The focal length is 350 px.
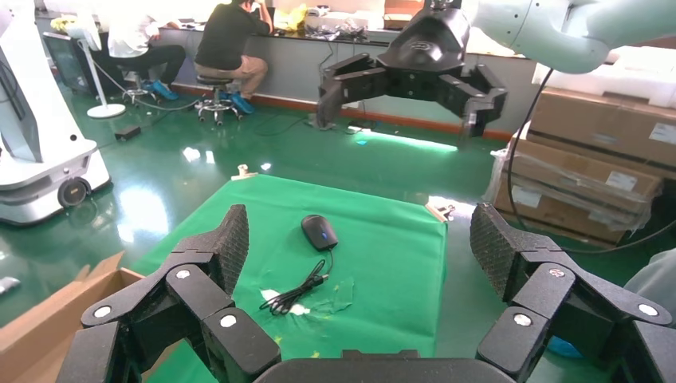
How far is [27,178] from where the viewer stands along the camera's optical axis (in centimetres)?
180.4

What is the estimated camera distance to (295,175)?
2.502 metres

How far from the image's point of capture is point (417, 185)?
94.51 inches

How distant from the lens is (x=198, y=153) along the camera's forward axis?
108.60 inches

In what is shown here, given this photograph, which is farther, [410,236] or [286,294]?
[410,236]

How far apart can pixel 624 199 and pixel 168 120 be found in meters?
3.500

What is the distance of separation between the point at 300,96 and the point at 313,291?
3.132 metres

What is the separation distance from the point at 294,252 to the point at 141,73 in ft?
12.556

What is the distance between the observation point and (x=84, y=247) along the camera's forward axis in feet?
5.990

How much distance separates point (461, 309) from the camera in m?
1.572

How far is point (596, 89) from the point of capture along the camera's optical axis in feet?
5.579

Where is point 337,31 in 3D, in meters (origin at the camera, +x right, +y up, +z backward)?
(-0.012, 1.466, -3.086)

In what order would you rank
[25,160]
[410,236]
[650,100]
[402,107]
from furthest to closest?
[402,107]
[25,160]
[650,100]
[410,236]

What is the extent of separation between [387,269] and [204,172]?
213.1 centimetres

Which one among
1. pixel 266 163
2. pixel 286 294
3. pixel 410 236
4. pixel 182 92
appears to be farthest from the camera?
pixel 182 92

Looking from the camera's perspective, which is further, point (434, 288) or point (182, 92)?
point (182, 92)

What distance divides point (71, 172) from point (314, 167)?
151.3cm

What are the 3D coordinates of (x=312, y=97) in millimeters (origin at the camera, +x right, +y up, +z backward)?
(-270, 984, -3483)

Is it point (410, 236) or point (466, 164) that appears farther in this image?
point (466, 164)

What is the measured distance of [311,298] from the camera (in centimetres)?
63.0

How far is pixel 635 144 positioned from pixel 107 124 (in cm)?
388.2

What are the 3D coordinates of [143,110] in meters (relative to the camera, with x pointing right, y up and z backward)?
(-1.971, 0.861, -3.481)

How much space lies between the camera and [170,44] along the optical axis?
3667 mm
